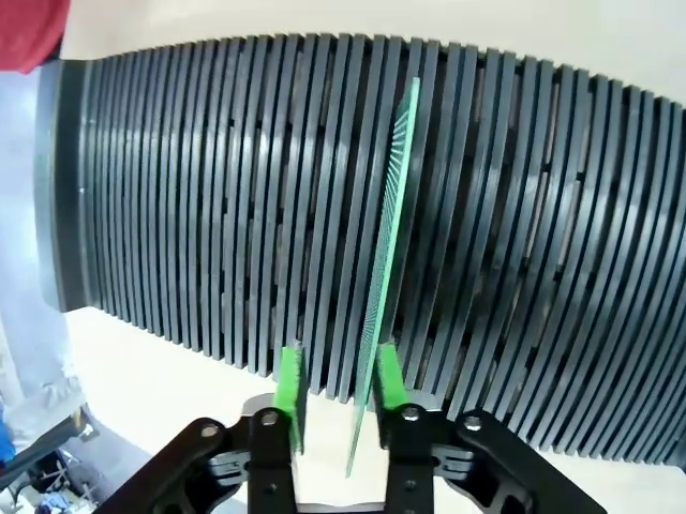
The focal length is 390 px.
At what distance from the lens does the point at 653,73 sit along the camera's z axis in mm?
123

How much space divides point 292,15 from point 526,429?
9.45 inches

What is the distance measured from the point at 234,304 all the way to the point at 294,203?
2.63 inches

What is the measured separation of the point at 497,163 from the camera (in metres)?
0.142

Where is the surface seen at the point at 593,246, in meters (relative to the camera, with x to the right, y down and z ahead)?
(0.102, -0.007, 0.136)

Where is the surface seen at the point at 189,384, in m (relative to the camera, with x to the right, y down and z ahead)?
(-0.110, 0.088, 0.256)

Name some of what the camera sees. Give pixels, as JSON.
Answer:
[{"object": "PCB", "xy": [390, 214]}]

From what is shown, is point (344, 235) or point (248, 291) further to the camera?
point (248, 291)

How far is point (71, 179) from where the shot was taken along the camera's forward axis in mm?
211

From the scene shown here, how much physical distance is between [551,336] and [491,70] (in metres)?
0.115

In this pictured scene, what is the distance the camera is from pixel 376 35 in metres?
0.146

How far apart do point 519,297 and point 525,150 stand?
61 mm

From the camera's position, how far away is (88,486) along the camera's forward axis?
230.6 cm

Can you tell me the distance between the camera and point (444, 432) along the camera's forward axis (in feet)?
0.320

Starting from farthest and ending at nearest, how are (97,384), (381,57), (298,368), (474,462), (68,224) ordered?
(97,384) > (68,224) > (381,57) > (298,368) > (474,462)

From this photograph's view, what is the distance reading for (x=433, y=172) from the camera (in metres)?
0.151

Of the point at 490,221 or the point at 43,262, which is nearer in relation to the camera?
the point at 490,221

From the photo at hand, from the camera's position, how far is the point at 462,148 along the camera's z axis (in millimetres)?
145
